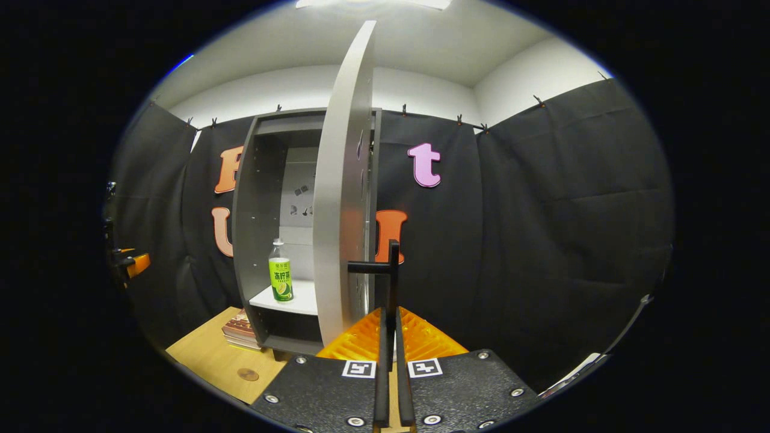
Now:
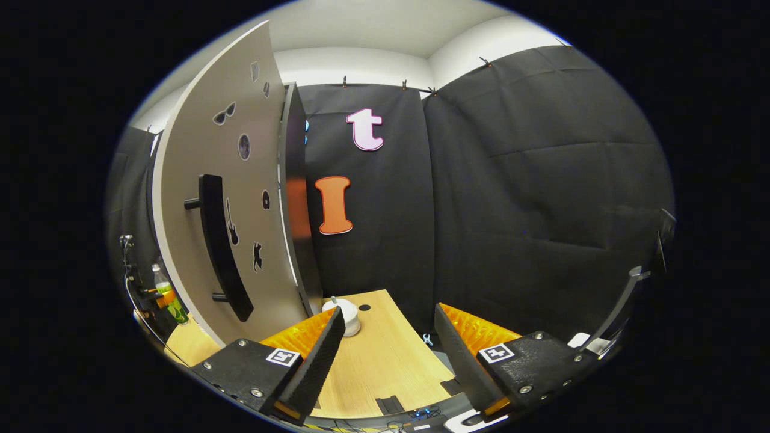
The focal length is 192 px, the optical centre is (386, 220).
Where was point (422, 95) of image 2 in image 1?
[475, 131]
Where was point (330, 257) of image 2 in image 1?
[377, 287]
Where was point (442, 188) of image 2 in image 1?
[490, 227]
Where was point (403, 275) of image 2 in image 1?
[445, 305]
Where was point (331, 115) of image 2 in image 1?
[391, 145]
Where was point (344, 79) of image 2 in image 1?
[403, 108]
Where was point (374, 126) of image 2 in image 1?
[433, 162]
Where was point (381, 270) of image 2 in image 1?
[426, 300]
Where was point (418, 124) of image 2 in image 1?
[473, 162]
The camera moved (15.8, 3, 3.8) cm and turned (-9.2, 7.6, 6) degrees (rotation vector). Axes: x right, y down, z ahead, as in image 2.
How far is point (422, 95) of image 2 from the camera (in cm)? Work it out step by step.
Match in image 1: (475, 131)
Lens distortion: too large to triangulate
Depth ~ 110.9 cm
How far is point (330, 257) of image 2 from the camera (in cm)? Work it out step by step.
Match in image 1: (377, 287)
Lens distortion: too large to triangulate
Depth ~ 100.8 cm
